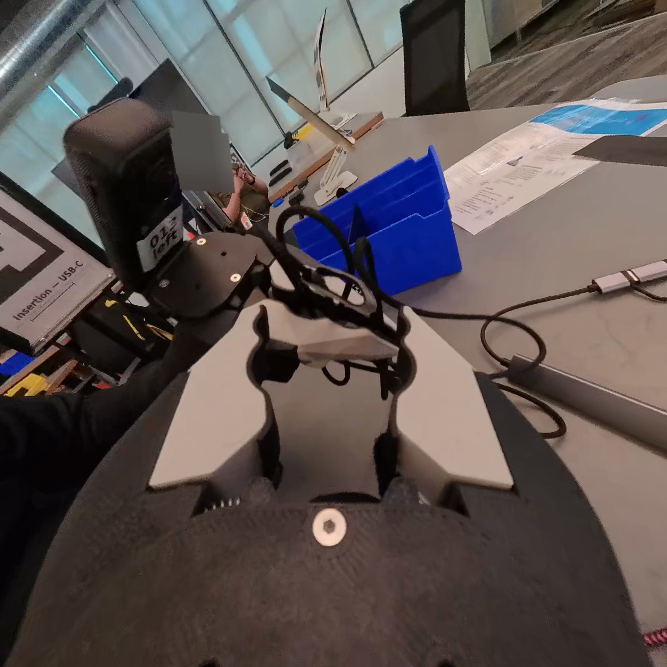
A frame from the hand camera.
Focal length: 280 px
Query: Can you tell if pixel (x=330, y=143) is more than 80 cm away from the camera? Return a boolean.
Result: True
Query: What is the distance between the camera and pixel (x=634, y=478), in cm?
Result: 16.4 cm.
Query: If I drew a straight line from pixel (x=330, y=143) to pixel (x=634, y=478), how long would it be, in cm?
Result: 186.0 cm.
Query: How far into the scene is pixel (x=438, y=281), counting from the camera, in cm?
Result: 37.3 cm.
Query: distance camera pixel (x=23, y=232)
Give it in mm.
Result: 525 mm.
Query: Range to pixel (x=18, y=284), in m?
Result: 0.527 m.
